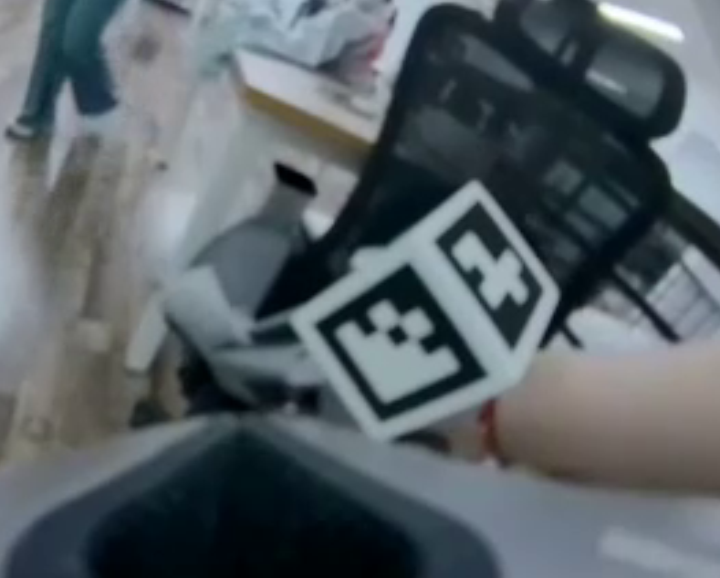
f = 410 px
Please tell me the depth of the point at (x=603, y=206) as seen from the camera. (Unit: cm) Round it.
67
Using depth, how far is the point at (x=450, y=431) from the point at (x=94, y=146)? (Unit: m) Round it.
1.79
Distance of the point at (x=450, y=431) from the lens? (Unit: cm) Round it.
21
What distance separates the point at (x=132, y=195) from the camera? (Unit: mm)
1348
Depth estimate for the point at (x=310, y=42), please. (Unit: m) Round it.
0.95
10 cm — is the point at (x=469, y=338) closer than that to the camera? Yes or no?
No
